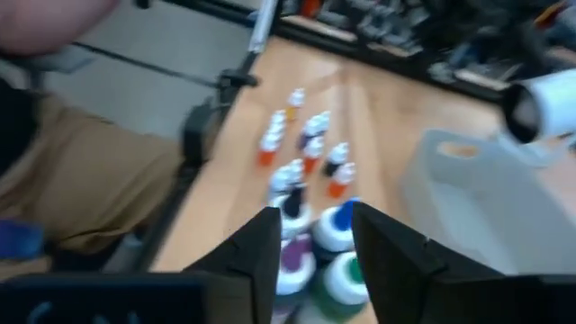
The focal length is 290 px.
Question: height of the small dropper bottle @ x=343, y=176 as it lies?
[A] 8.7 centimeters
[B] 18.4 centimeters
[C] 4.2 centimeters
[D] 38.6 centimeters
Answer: [C]

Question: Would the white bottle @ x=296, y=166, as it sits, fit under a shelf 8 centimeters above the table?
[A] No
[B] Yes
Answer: [B]

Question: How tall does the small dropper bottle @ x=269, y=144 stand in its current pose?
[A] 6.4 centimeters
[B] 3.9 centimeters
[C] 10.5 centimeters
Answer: [B]

